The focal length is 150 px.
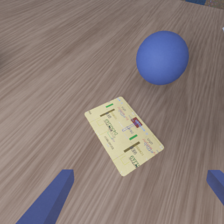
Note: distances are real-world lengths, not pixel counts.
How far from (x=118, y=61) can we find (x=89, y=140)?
5.74 inches

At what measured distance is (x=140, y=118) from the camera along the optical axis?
0.580ft

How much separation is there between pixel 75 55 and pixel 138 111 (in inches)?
5.85

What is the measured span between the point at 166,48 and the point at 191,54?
0.430ft

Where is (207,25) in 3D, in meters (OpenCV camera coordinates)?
(0.219, -0.201, 0.326)

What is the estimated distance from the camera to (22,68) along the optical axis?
0.23 meters

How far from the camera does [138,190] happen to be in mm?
132

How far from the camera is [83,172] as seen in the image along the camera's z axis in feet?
0.47

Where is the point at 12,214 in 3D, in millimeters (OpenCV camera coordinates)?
(-79, 82, 125)

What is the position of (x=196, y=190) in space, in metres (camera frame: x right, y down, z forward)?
(0.077, 0.072, 0.130)

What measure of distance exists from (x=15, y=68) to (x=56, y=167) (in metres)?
0.17

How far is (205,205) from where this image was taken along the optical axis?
12.3 centimetres

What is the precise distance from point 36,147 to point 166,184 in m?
0.13

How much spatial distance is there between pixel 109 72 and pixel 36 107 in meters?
0.11

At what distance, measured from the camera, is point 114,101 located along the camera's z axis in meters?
0.19

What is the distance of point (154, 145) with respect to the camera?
15.5cm

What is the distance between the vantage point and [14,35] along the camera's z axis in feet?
0.94

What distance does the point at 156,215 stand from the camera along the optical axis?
0.12 metres
